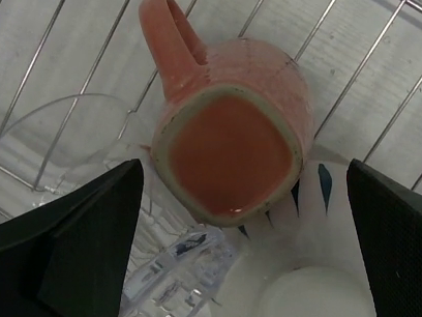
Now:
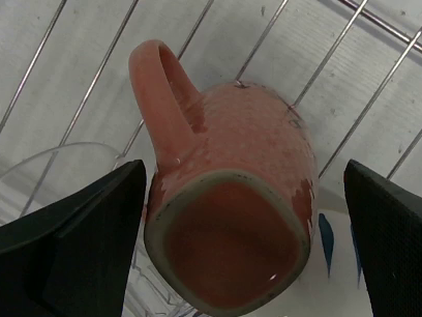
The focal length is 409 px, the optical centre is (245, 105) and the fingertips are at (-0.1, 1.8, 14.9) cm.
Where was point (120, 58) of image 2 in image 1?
[131, 22]
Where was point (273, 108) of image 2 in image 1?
[272, 54]
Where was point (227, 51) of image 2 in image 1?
[231, 15]
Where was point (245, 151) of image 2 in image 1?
[243, 74]
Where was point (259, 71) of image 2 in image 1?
[261, 34]
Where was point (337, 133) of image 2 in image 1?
[337, 91]
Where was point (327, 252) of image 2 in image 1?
[325, 194]
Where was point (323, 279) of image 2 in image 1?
[321, 216]
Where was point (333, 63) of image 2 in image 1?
[333, 26]
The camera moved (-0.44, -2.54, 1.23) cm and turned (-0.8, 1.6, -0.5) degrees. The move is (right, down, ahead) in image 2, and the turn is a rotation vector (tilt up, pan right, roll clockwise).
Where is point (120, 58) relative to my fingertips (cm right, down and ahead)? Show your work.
Same point in image 1: (131, 22)
Lens distortion: small
With the camera's turn undone = (131, 22) rotated by (0.8, -1.6, 0.5) degrees = (119, 14)
Disparity in y = 14 - 58 = -44 px
Pixels from centre = 14 - 105 = -91 px
Depth = (focal length * move down - pixels from centre * move ahead) / disparity = (409 * (-2.54) - (-91) * 1.23) / (-44) = (-1038.86 - (-111.93)) / (-44) = -926.93 / (-44) = 21.1 cm
Right of the camera = (x - centre x) * depth / focal length = (120 - 245) * 21.1 / 409 = -6.4 cm
Down from the camera = (y - centre y) * depth / focal length = (58 - 105) * 21.1 / 409 = -2.4 cm
From the fingertips = (right, down, depth) - fingertips = (-6.4, -2.4, 21.1) - (-0.1, 1.8, 14.9) = (-6.3, -4.2, 6.2) cm
Between the fingers? no
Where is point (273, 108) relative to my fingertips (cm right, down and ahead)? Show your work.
Same point in image 1: (272, 54)
Lens distortion: small
With the camera's turn undone = (272, 54) rotated by (0.8, -1.6, 0.5) degrees = (261, 48)
Disparity in y = 48 - 108 = -60 px
Pixels from centre = 48 - 105 = -57 px
Depth = (focal length * move down - pixels from centre * move ahead) / disparity = (409 * (-2.54) - (-57) * 1.23) / (-60) = (-1038.86 - (-70.11)) / (-60) = -968.75 / (-60) = 16.1 cm
Right of the camera = (x - centre x) * depth / focal length = (273 - 245) * 16.1 / 409 = 1.1 cm
Down from the camera = (y - centre y) * depth / focal length = (108 - 105) * 16.1 / 409 = 0.1 cm
From the fingertips = (right, down, depth) - fingertips = (1.1, 0.1, 16.1) - (-0.1, 1.8, 14.9) = (1.2, -1.7, 1.2) cm
Between the fingers? no
